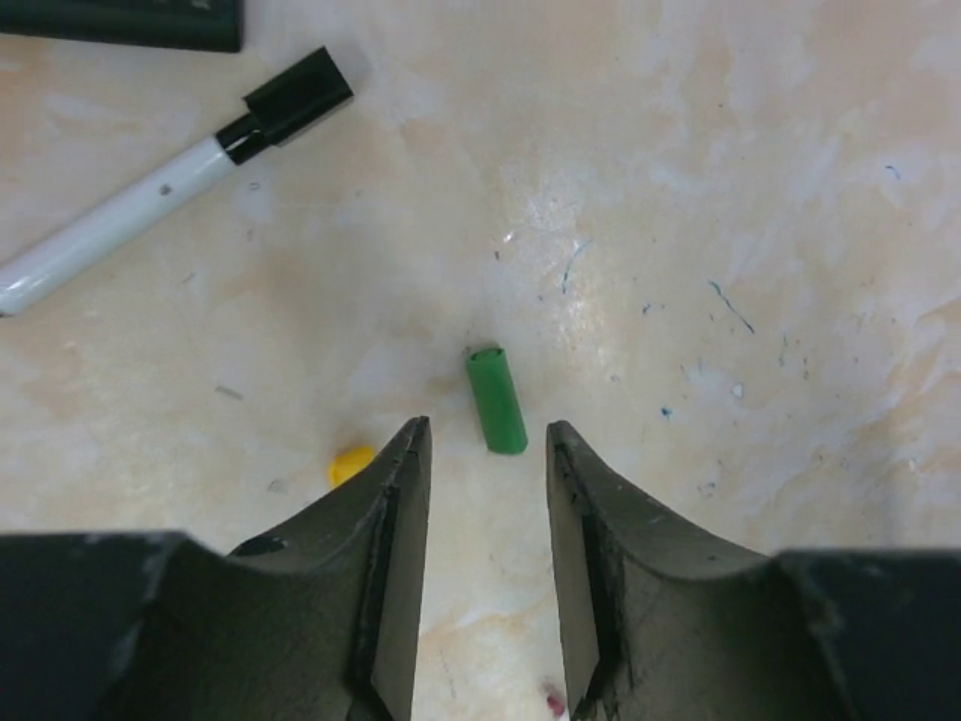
Operator: What is the true length of the black cap at (311,89), not its size in pixels?
[A] 0.033 m
[B] 0.049 m
[C] 0.023 m
[D] 0.072 m
Robot: C
